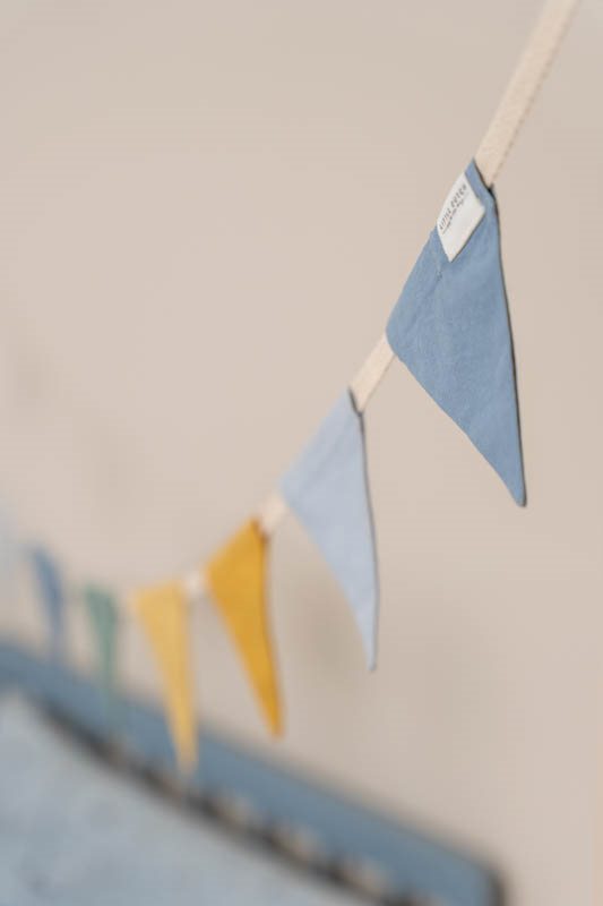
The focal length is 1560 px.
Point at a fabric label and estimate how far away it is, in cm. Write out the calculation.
Position in the image: (458, 216)
Edge pixels: (448, 259), (466, 177)
Size in pixels = √((466 − 448)² + (259 − 177)²) = 84 px
Real size ≈ 4.6 cm
Distance from the camera = focal length × real size / size in pixels = 1560 × 4.6 / 84 = 85.4 cm
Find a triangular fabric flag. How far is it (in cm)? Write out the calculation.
Position in the image: (465, 327)
Edge pixels: (472, 161), (519, 504)
Size in pixels = √((519 − 472)² + (504 − 161)²) = 346 px
Real size ≈ 19.0 cm
Distance from the camera = focal length × real size / size in pixels = 1560 × 19.0 / 346 = 85.7 cm
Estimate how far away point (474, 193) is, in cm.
83.8
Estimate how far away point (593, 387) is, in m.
1.104
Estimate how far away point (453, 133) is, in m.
1.144
